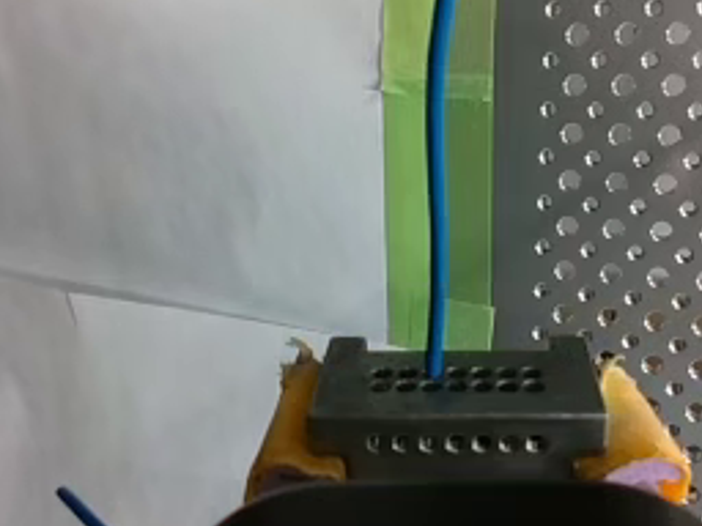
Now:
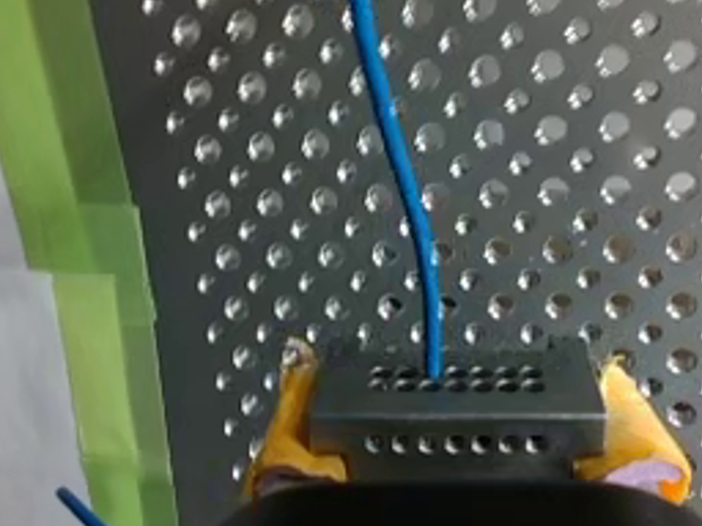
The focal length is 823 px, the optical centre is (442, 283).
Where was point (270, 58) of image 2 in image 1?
[632, 210]
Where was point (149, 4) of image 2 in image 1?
[541, 159]
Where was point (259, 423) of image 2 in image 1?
hidden
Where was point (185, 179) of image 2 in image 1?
[539, 291]
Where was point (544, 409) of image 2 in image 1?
moved
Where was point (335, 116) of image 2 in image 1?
[679, 259]
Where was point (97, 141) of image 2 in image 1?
[472, 254]
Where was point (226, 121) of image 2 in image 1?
[584, 252]
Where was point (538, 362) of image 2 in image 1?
on the gripper
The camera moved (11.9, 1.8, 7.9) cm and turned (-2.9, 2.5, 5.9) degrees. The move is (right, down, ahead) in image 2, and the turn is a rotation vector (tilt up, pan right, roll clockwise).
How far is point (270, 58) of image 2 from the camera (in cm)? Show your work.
Same point in image 1: (632, 210)
Lens distortion: small
Corrected for the turn = (632, 210) rotated by (2.9, -2.5, -5.9) degrees = (585, 151)
Disparity in x = 585 - 270 = 315 px
Pixels from centre = 585 - 442 = 143 px
Depth = (focal length * move right - pixels from centre * move ahead) / disparity = (823 * 11.9 - 143 * 7.9) / 315 = (9793.7 - 1129.7) / 315 = 8664 / 315 = 27.5 cm
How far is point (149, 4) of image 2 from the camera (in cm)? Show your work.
Same point in image 1: (541, 159)
Lens distortion: small
Corrected for the turn = (541, 159) rotated by (2.9, -2.5, -5.9) degrees = (490, 109)
Disparity in x = 490 - 149 = 341 px
Pixels from centre = 490 - 442 = 48 px
Depth = (focal length * move right - pixels from centre * move ahead) / disparity = (823 * 11.9 - 48 * 7.9) / 341 = (9793.7 - 379.2) / 341 = 9414.5 / 341 = 27.6 cm
